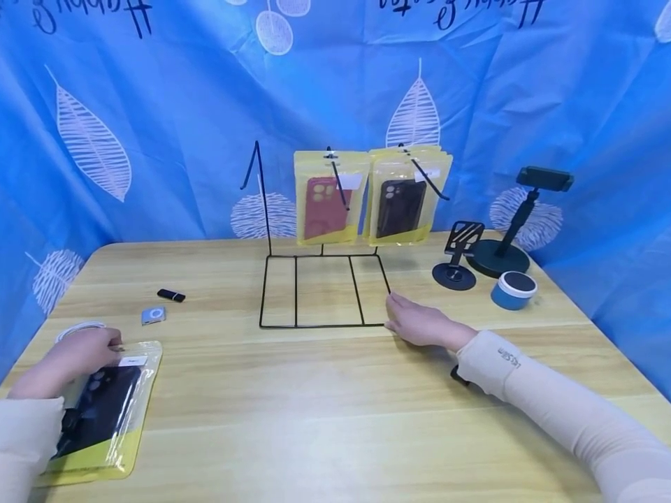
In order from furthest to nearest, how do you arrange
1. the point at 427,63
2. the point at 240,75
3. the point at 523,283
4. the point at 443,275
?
the point at 443,275 > the point at 523,283 > the point at 427,63 > the point at 240,75

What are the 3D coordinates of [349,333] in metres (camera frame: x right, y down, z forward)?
(0.024, 0.163, 0.587)

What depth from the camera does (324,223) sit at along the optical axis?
594 mm

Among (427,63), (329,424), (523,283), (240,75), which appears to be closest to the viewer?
(329,424)

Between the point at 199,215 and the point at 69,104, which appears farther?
the point at 199,215

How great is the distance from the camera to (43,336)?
1.713 feet

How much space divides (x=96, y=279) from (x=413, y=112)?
74.4cm

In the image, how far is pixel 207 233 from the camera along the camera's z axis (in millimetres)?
763

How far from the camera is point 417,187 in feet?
1.826

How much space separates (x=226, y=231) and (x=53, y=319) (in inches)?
15.09

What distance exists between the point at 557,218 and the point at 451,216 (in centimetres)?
21.1

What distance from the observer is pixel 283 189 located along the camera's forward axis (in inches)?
28.59

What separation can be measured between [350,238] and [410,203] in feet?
0.443

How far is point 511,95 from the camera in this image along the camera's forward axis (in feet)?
2.102

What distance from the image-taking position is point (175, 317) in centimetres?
58.3

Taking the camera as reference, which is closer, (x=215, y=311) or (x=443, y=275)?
(x=215, y=311)

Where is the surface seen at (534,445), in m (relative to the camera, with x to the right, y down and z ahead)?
(0.267, 0.291, 0.460)

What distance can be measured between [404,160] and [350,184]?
9.5 cm

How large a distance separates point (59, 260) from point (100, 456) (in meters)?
0.423

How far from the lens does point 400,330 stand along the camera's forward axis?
540 millimetres

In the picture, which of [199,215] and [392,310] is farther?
[199,215]

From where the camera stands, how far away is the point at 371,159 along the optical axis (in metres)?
0.520

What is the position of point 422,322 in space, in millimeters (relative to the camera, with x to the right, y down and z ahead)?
(133, 121, 509)
